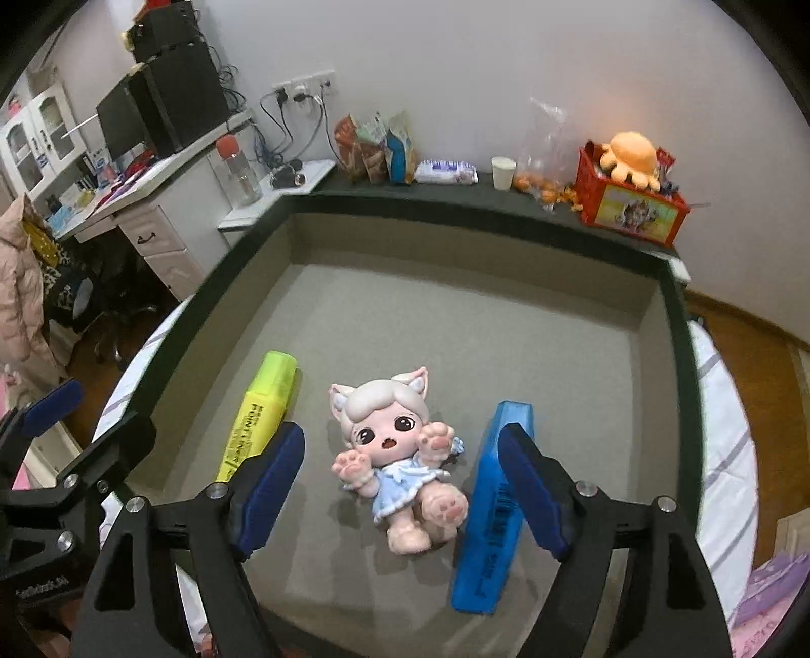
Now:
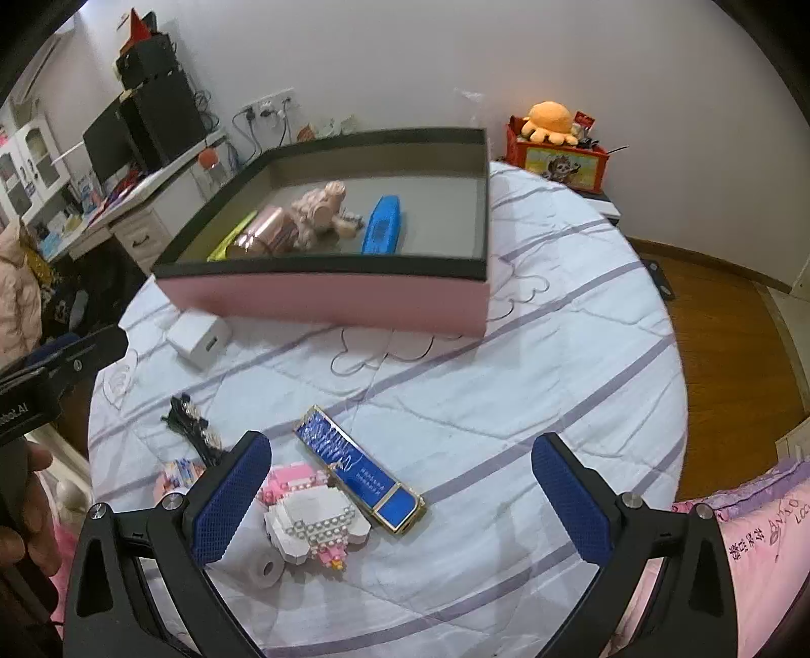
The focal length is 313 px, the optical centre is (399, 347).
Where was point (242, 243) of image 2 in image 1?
hidden
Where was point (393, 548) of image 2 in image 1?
out of view
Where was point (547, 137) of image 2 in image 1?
[630, 176]
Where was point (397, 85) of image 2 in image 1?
[460, 82]
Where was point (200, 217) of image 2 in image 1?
[164, 358]
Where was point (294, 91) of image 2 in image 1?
[335, 74]
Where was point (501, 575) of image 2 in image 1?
out of view
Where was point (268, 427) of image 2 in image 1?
out of view
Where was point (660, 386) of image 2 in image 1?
out of view
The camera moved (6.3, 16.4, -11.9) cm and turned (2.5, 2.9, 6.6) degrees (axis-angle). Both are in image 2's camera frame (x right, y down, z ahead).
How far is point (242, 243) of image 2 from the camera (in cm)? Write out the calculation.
Same point in image 1: hidden, so can't triangulate
Depth by eye ~ 21.4 cm
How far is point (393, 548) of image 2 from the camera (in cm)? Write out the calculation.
Same point in image 1: out of view, so can't triangulate
Depth by eye ~ 12.6 cm
